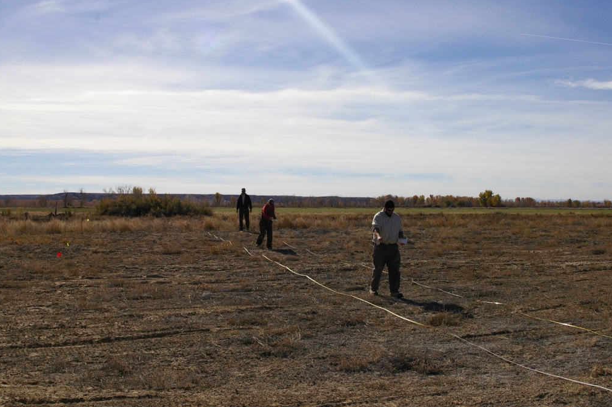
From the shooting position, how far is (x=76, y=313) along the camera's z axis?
28.1 ft

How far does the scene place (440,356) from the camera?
6.34 m

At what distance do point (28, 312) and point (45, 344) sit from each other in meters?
2.22

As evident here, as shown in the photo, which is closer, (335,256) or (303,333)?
(303,333)

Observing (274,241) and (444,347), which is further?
(274,241)

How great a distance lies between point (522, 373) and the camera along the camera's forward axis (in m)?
5.76

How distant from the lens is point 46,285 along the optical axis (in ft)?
36.7

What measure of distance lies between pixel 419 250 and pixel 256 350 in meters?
13.2

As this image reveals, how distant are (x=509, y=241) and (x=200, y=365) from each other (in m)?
19.4

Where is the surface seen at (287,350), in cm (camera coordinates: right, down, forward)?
(-22, 179, 653)

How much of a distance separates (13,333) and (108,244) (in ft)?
42.1

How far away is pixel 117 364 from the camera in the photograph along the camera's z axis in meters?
5.88

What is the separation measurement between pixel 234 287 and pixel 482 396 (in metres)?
6.80

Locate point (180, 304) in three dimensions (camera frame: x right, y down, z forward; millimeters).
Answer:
(-2188, 1760, 9415)

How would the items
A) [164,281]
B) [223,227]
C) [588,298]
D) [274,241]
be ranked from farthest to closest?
[223,227] → [274,241] → [164,281] → [588,298]

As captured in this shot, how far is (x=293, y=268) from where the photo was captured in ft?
46.1

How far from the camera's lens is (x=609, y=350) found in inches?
260

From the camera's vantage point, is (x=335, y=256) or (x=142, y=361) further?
(x=335, y=256)

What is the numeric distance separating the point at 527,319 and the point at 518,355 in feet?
6.95

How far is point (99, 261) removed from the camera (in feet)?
48.6

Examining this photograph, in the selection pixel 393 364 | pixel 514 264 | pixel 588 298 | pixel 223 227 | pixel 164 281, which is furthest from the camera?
pixel 223 227

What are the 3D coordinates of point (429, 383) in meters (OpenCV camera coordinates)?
(1.24, 1.81, 5.39)

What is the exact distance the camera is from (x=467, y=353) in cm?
647
